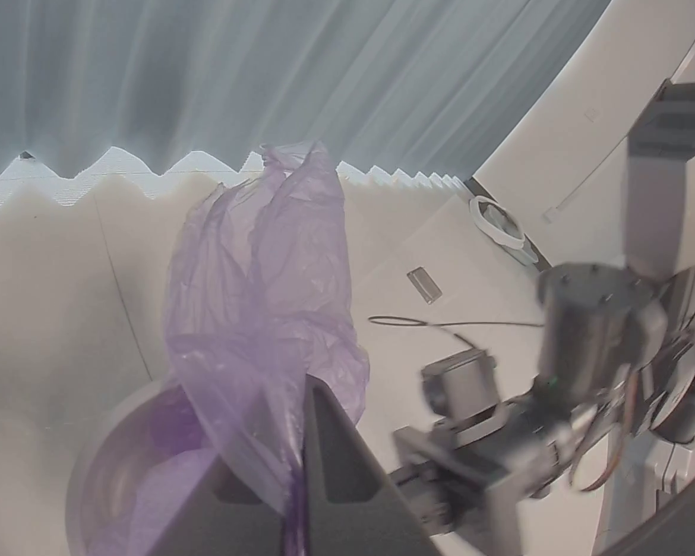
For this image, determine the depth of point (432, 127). About 126.6 cm
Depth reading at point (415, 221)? About 133.1 cm
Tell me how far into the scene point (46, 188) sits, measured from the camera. About 44.0 cm
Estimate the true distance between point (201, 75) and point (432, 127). About 108.0 cm
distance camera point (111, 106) About 41.8 cm
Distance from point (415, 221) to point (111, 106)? About 118.2 cm
